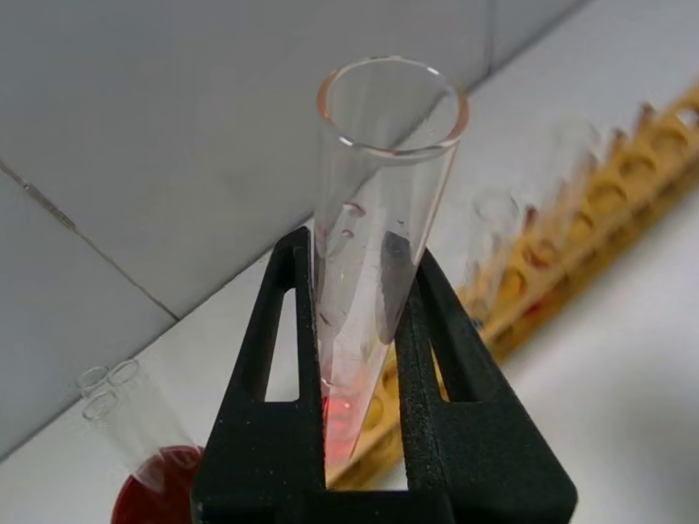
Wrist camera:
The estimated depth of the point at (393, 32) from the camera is 410mm.
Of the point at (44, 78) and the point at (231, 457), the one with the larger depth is the point at (44, 78).
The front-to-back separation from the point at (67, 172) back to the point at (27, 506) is 89mm.
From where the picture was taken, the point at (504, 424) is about 78mm away.
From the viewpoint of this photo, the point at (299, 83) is 381mm away.
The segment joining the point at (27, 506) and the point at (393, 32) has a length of 491mm.
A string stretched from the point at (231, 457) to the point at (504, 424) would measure 41mm.
